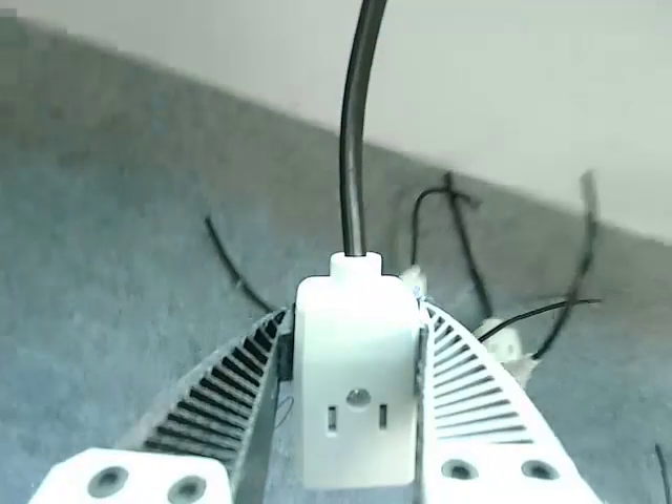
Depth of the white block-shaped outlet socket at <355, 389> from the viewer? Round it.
11 centimeters from the camera.
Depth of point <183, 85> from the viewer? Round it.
39 centimeters from the camera.
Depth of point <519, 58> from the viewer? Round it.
33 centimeters from the camera.
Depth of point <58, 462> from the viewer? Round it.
28 centimeters from the camera.
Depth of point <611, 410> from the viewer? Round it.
34 centimeters from the camera.
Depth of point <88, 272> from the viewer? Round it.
32 centimeters from the camera.
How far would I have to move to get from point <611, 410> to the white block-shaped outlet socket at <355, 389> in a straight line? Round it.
approx 31 centimeters
